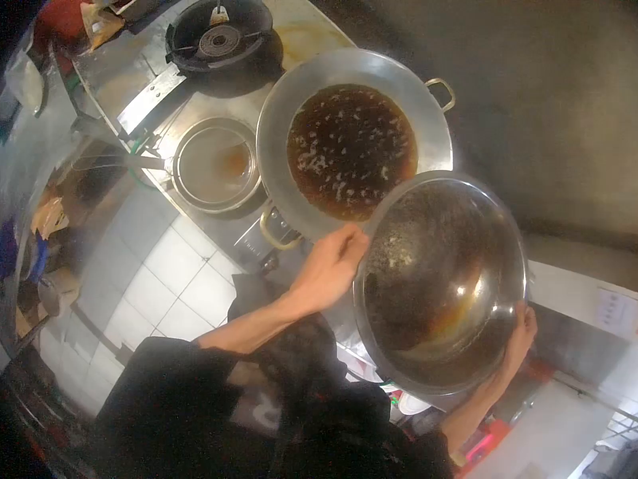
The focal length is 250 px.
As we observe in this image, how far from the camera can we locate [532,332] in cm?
31.0

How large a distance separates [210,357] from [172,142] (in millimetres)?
571

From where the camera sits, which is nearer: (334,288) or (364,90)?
(334,288)

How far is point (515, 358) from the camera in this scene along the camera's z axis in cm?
29.5

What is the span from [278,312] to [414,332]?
27.2 centimetres

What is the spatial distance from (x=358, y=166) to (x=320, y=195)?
4.49 inches

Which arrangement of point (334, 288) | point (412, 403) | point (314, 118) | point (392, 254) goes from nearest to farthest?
point (334, 288), point (392, 254), point (314, 118), point (412, 403)

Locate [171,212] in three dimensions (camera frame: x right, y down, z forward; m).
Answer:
(-0.752, -0.127, 1.081)

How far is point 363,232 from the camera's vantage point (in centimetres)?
32.1

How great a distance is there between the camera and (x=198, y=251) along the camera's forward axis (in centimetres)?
120.9

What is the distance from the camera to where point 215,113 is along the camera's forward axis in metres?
0.57

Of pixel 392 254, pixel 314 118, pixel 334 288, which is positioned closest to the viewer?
pixel 334 288

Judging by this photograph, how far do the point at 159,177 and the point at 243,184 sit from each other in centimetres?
26.5

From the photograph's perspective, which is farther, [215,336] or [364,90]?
[364,90]

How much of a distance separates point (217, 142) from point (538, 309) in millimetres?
1493

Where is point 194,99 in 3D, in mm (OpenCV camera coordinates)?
(-373, -398, 561)

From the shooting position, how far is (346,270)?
0.911 feet

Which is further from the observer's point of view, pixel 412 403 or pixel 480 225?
pixel 412 403

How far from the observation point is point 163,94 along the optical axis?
476mm

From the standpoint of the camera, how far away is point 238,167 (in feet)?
1.99

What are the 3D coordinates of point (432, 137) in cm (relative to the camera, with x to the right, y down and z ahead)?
(27.6, -25.5, 52.5)

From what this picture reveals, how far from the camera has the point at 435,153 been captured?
0.54m

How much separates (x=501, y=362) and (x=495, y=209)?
11.81 inches
